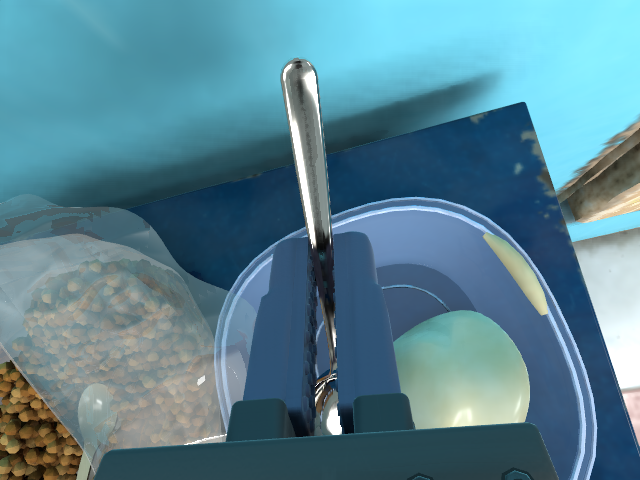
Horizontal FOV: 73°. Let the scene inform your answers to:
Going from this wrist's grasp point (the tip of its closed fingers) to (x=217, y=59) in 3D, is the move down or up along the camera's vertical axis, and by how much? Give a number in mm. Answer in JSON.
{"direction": "up", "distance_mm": 82}

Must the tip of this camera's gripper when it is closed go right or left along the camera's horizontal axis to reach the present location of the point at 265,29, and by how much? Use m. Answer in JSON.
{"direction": "left", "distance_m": 0.023}

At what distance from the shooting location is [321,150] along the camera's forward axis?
0.376 ft

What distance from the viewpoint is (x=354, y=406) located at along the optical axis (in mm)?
80

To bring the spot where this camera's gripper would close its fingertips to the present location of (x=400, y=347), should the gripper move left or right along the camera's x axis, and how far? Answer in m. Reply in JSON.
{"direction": "right", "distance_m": 0.033}

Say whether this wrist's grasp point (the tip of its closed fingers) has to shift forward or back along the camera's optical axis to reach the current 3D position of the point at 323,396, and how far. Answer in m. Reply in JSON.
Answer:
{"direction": "forward", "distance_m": 0.024}

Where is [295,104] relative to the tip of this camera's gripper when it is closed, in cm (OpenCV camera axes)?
(-0.8, -3.9, -2.1)

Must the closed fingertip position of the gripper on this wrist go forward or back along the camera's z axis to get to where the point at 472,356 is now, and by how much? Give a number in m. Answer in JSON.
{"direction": "forward", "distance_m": 0.041}

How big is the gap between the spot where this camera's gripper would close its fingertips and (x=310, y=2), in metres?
0.101

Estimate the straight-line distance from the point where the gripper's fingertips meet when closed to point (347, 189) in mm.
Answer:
108

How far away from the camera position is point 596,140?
39.1 cm

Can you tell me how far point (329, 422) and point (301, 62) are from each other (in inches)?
4.88

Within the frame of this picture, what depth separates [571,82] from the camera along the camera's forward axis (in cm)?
27.0

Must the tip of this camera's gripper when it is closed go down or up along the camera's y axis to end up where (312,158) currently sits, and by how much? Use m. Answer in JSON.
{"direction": "up", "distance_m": 0.027}

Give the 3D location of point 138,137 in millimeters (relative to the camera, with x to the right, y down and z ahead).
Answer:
(-99, -56, 234)

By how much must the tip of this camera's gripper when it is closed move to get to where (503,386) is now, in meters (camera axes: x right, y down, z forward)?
(0.068, 0.051, 0.032)

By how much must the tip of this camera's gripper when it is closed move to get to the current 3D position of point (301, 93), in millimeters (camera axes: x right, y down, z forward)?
(-6, -42, -22)

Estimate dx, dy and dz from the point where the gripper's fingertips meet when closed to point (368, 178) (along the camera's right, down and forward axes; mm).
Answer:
(25, -38, 100)
